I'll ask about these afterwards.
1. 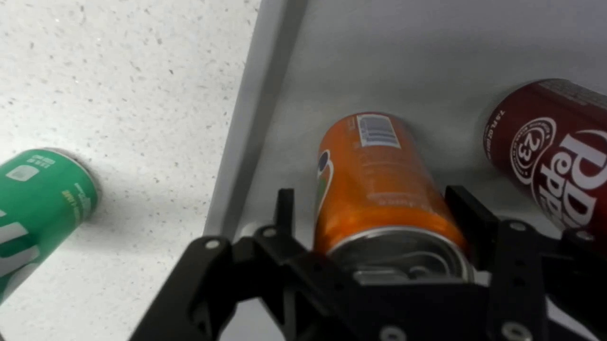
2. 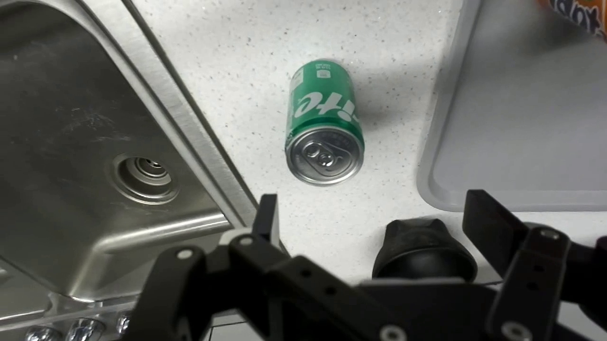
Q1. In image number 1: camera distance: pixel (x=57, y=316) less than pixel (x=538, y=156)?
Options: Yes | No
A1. No

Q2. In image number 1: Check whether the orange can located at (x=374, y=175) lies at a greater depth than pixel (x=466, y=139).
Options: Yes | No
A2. No

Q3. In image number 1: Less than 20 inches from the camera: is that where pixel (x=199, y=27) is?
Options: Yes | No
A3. Yes

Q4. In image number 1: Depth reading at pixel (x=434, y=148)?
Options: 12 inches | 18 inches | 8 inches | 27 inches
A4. 8 inches

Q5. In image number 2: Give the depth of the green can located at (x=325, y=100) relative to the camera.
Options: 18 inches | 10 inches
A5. 10 inches

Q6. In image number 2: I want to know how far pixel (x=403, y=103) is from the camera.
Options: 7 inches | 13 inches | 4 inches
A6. 13 inches

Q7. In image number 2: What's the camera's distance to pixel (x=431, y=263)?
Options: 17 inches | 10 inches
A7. 17 inches

